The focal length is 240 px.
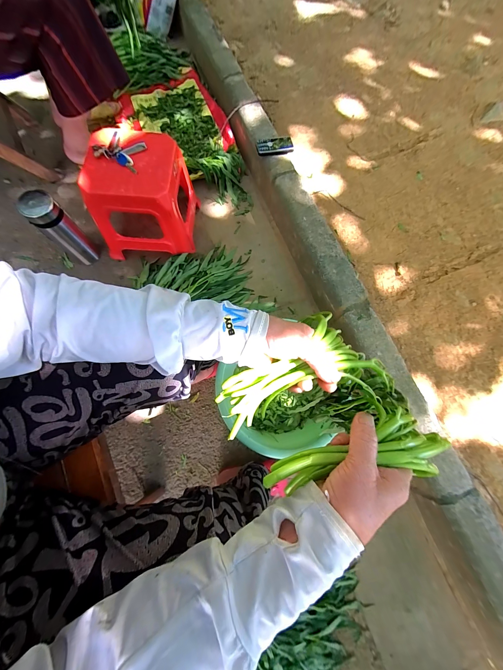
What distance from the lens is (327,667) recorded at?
534 mm

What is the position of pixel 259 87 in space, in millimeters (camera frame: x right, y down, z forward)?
(34, -1010, 979)

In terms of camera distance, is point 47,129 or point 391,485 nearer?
point 391,485

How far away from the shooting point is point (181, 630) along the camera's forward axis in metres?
0.171

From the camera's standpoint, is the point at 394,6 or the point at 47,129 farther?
the point at 394,6

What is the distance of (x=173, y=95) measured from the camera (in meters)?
0.994

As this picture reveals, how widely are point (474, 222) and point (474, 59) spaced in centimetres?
94.2

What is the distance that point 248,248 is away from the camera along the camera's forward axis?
852 millimetres

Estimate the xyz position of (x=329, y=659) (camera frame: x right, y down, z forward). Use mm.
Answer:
(174, 726, 537)

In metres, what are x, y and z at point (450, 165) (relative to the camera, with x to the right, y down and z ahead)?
(0.755, -0.642, 0.912)

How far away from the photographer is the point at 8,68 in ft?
1.887

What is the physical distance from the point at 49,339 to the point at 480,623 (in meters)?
1.022

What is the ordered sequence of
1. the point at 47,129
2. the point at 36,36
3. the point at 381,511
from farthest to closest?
1. the point at 47,129
2. the point at 36,36
3. the point at 381,511

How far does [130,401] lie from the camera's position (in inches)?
12.00

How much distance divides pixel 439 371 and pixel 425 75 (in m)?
1.323

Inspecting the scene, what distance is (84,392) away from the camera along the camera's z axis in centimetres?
27.5

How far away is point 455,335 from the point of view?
72.4cm

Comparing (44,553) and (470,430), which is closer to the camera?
(44,553)

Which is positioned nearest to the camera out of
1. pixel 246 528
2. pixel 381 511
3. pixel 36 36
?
pixel 381 511

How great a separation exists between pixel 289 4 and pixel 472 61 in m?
0.896

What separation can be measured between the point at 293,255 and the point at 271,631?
0.840 metres

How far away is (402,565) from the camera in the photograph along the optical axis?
0.611 meters

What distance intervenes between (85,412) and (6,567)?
15.5 centimetres
